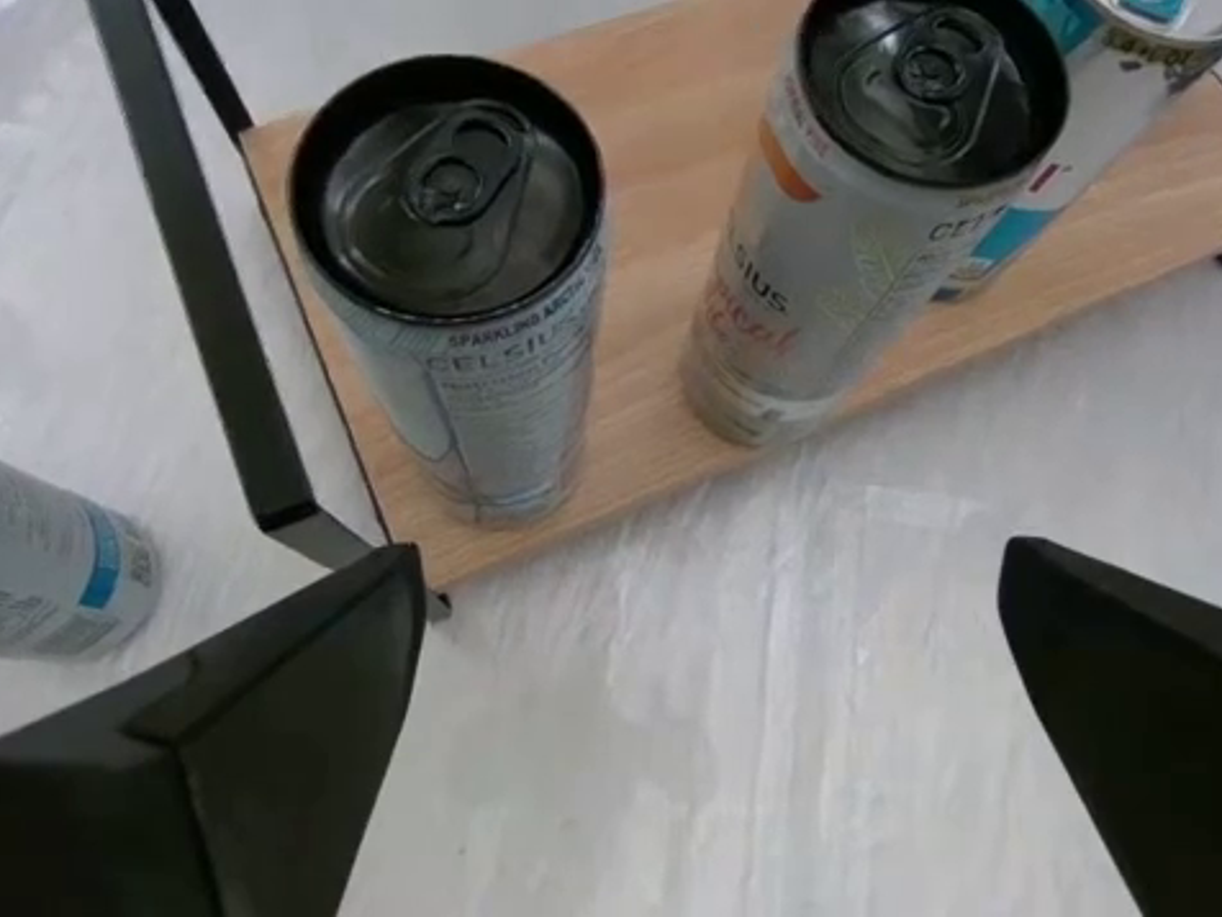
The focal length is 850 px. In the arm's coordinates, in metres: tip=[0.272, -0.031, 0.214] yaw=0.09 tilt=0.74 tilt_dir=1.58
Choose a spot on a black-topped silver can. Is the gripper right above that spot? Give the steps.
Black-topped silver can: pixel (445, 181)
Spot straight below the gripper: (617, 726)
Error right in the image ≈ -0.042 m
Error up in the image ≈ 0.076 m
Image right, in the arm's axes = (cos(yaw), sin(yaw)) = (cos(0.09), sin(0.09)) = (0.996, 0.090)
Image up, in the arm's axes = (-sin(yaw), cos(yaw)) = (-0.090, 0.996)
Move = error right × image right + error up × image up = -0.042 × (0.996, 0.090) + 0.076 × (-0.090, 0.996) = (-0.049, 0.072) m
New position = tip + move = (0.272, -0.031) + (-0.049, 0.072) = (0.223, 0.041) m
Distance to move = √((-0.049)² + 0.072²) = 0.087 m
Lined up (within 0.02 m)? 0.087 ≥ 0.02, so no
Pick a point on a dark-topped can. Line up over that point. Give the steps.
Dark-topped can: pixel (912, 119)
Spot straight below the gripper: (617, 726)
Error right in the image ≈ 0.044 m
Error up in the image ≈ 0.095 m
Image right, in the arm's axes = (cos(yaw), sin(yaw)) = (cos(0.09), sin(0.09)) = (0.996, 0.090)
Image up, in the arm's axes = (-sin(yaw), cos(yaw)) = (-0.090, 0.996)
Move = error right × image right + error up × image up = 0.044 × (0.996, 0.090) + 0.095 × (-0.090, 0.996) = (0.035, 0.099) m
New position = tip + move = (0.272, -0.031) + (0.035, 0.099) = (0.307, 0.068) m
Distance to move = √(0.035² + 0.099²) = 0.105 m
Already lined up (within 0.02 m)? 0.105 ≥ 0.02, so no
